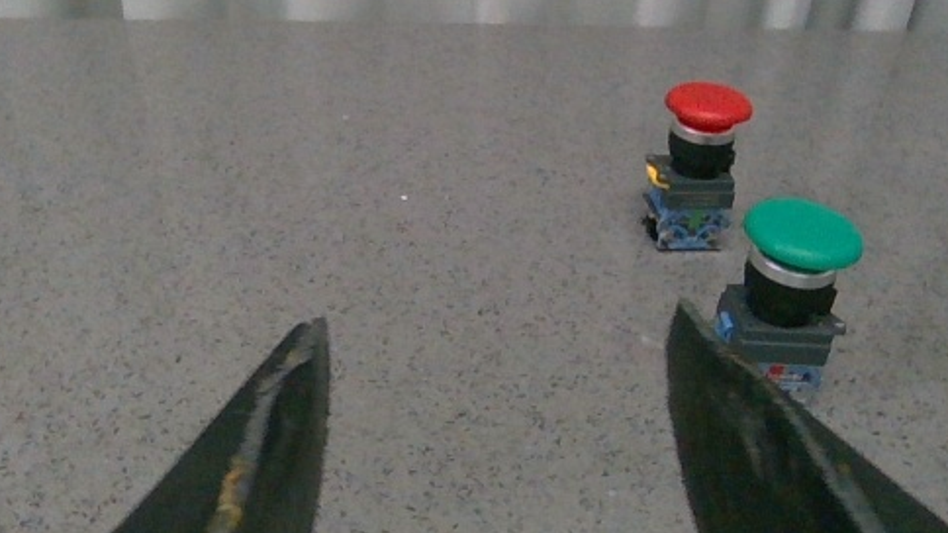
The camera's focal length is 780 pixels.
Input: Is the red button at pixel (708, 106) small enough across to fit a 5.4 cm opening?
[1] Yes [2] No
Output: [1] Yes
